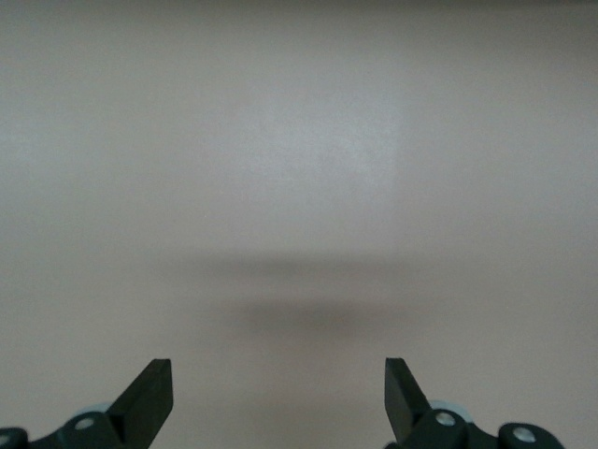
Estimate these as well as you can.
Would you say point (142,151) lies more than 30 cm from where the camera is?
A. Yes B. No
A
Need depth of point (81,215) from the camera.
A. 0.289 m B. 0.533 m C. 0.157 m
B
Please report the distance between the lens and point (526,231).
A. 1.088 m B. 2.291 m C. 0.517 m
C
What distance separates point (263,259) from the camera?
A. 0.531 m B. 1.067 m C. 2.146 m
A
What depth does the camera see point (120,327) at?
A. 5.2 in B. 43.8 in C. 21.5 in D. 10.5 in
C
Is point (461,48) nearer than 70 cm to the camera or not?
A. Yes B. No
A
